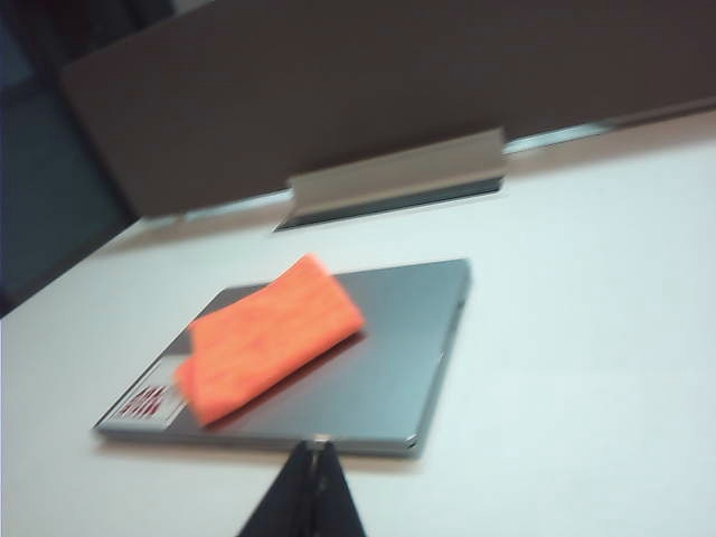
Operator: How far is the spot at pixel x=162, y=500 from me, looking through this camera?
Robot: 15.5 in
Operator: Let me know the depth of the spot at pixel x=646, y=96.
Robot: 26.2 in
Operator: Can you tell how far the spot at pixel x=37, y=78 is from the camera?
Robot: 126.7 in
